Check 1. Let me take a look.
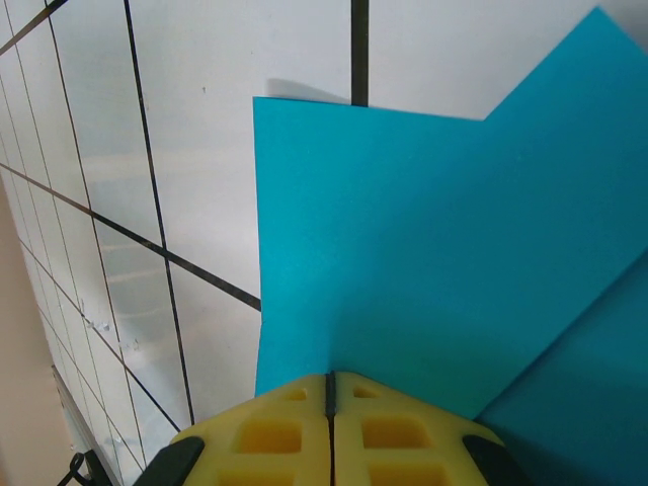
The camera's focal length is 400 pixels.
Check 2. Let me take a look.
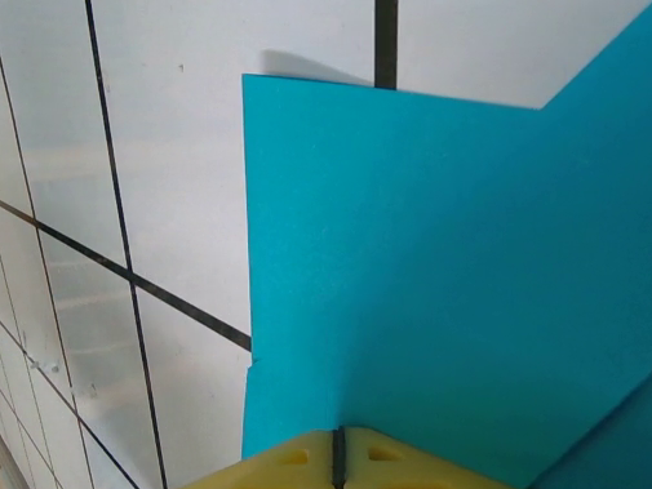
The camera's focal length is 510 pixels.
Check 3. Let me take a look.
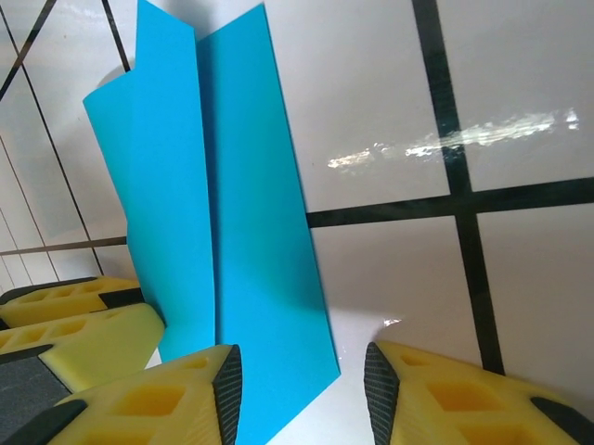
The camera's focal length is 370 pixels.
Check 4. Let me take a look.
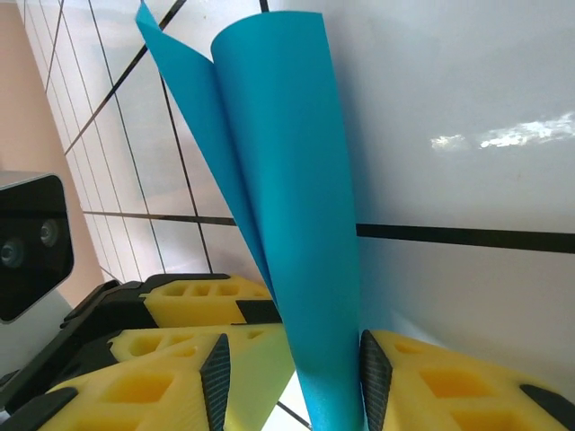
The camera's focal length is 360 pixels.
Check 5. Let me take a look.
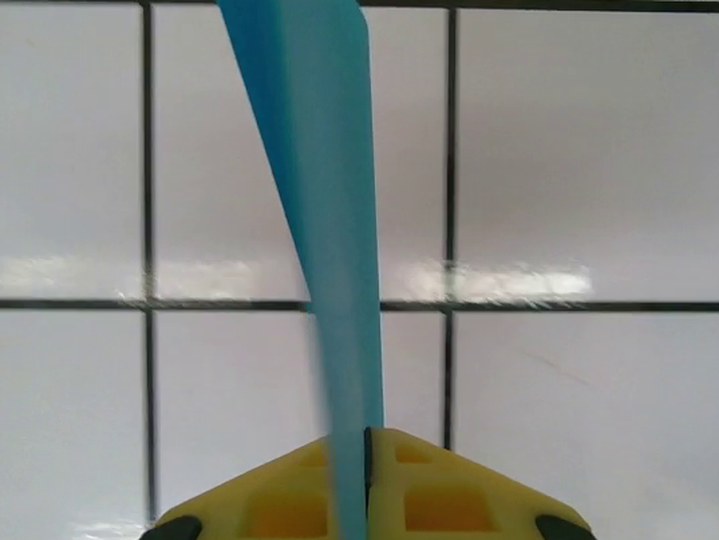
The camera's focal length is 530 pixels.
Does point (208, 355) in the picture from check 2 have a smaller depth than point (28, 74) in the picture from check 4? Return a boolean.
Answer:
true
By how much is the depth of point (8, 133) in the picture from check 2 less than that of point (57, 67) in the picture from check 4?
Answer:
21.3 centimeters
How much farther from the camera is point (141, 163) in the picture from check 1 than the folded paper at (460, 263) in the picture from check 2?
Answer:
8.5 centimeters
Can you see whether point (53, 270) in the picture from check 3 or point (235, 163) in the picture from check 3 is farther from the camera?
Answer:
point (53, 270) in the picture from check 3
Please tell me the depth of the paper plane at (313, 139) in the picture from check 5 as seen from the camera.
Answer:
around 17.0 centimeters
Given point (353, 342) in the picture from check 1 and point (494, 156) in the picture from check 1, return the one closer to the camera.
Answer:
point (494, 156) in the picture from check 1
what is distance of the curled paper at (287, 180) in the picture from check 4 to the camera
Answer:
around 8.4 centimeters
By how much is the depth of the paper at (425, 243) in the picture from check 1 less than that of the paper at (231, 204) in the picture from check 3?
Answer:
4.1 centimeters
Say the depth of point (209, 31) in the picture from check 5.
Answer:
around 17.0 centimeters
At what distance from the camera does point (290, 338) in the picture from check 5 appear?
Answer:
around 17.7 centimeters
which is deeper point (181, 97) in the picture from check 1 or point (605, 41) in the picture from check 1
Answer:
point (181, 97) in the picture from check 1
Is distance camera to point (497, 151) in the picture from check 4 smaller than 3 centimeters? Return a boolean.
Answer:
false
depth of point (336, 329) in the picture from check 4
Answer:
around 9.6 centimeters
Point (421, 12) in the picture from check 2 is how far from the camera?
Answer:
around 6.4 centimeters
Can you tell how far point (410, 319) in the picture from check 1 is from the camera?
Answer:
around 7.2 centimeters
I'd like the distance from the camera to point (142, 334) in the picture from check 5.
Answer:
around 17.5 centimeters
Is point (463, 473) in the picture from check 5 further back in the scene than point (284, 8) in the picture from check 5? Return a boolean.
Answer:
false
